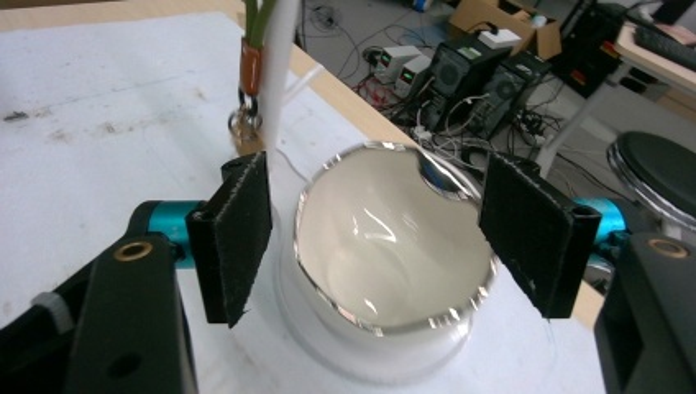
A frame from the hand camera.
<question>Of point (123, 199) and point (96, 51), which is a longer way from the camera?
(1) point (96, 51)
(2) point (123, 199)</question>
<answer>(1) point (96, 51)</answer>
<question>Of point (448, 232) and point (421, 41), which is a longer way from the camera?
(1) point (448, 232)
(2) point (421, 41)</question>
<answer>(2) point (421, 41)</answer>
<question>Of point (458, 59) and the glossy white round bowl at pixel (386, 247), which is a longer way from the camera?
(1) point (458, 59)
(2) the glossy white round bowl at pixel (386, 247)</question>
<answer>(1) point (458, 59)</answer>
